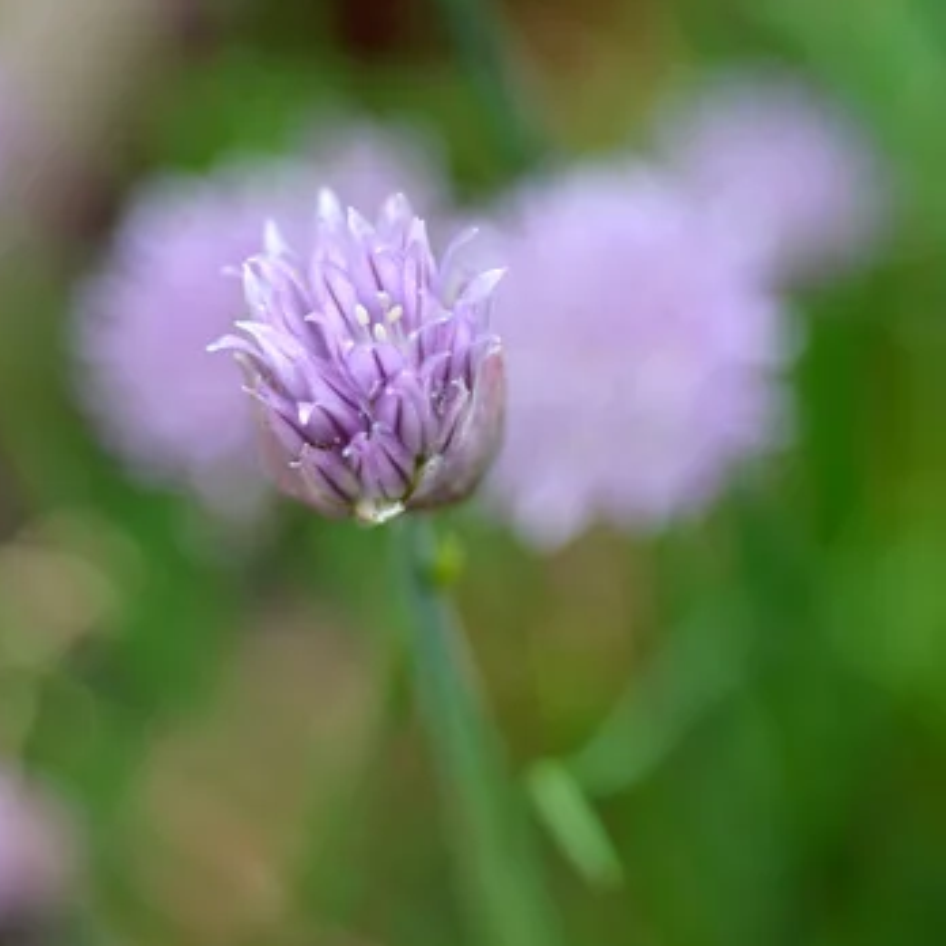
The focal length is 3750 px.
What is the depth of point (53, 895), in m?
0.334
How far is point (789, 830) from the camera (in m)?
0.369
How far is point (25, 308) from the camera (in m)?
0.419
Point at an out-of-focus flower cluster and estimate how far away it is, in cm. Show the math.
Pixel: (626, 354)
Opposite edges: (626, 167), (626, 526)
Apparent span = 526 - 167 = 359 px
True span ≈ 3.0 cm
Distance from the camera = focal length × true span / apparent span = 3750 × 3.0 / 359 = 31.3 cm
